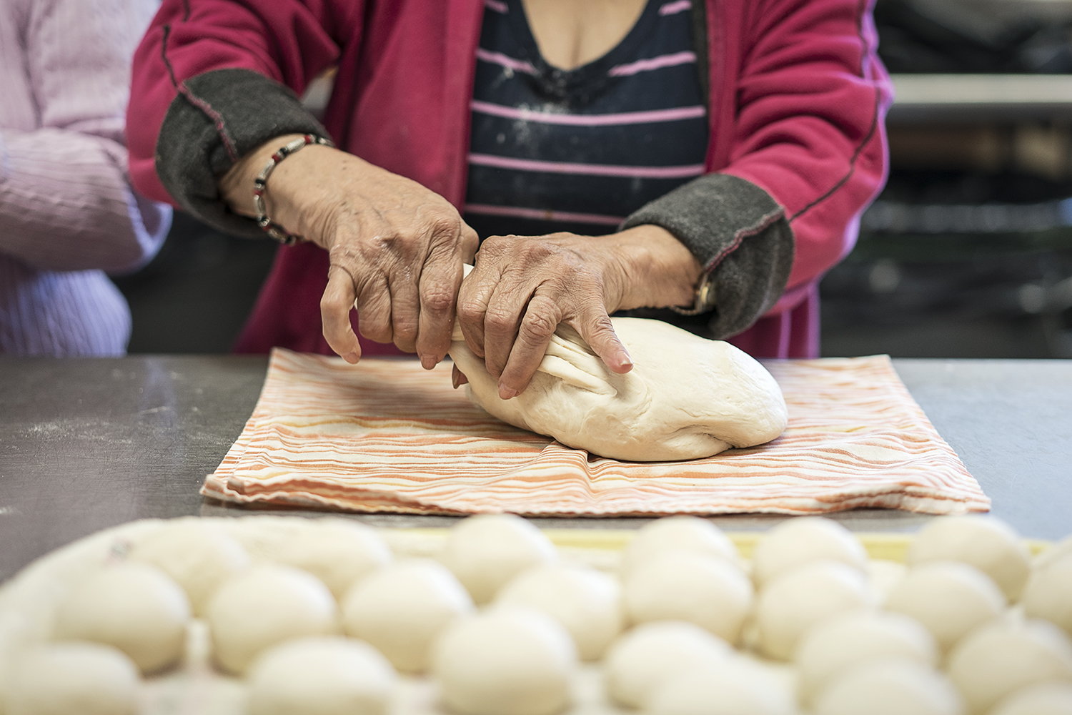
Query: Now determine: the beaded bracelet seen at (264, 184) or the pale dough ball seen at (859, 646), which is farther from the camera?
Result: the beaded bracelet
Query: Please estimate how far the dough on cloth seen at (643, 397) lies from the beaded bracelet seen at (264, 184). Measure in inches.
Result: 11.2 inches
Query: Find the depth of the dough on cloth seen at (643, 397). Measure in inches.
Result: 27.2 inches
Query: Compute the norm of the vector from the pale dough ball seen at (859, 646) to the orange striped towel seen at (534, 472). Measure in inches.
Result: 9.2 inches
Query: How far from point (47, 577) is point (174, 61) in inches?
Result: 15.9 inches
